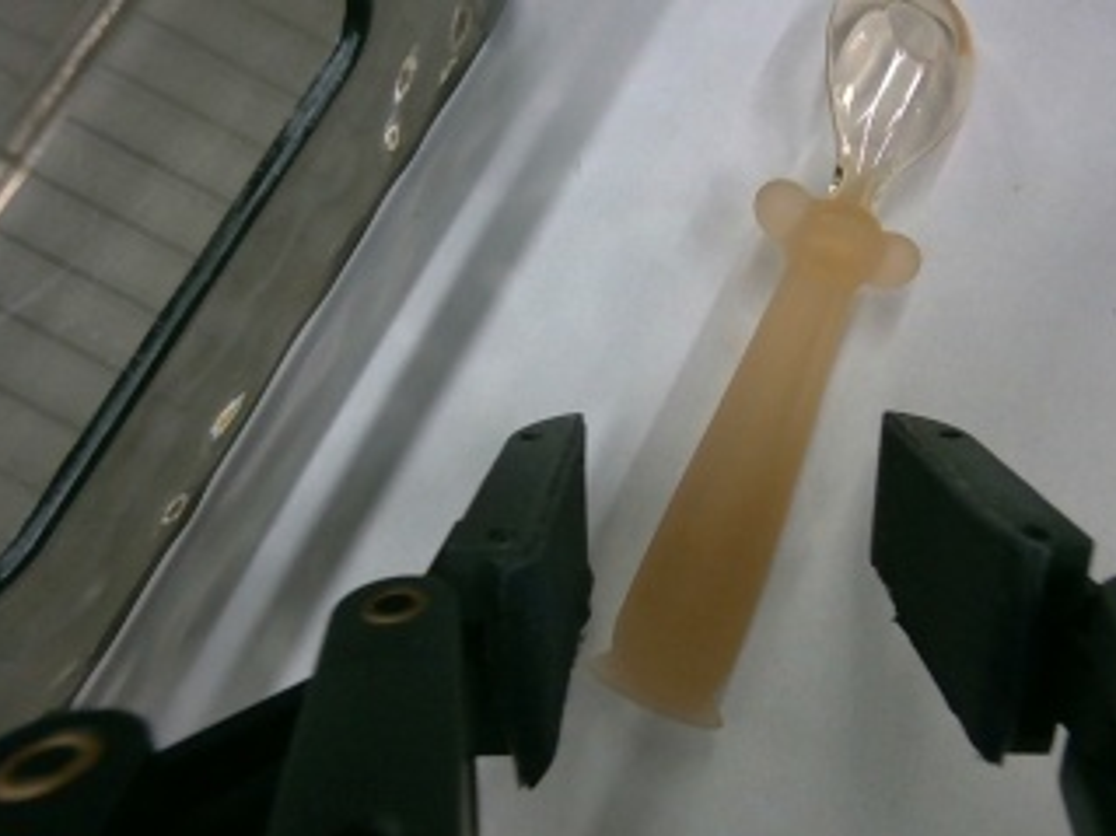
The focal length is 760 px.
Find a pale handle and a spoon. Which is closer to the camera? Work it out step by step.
Pale handle: pixel (669, 659), depth ≈ 10.8 cm
Spoon: pixel (897, 40), depth ≈ 13.5 cm
Compare the depths: 10.8 < 13.5
Answer: pale handle
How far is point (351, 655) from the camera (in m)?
0.059
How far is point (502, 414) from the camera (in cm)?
12.1
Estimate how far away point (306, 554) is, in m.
0.116
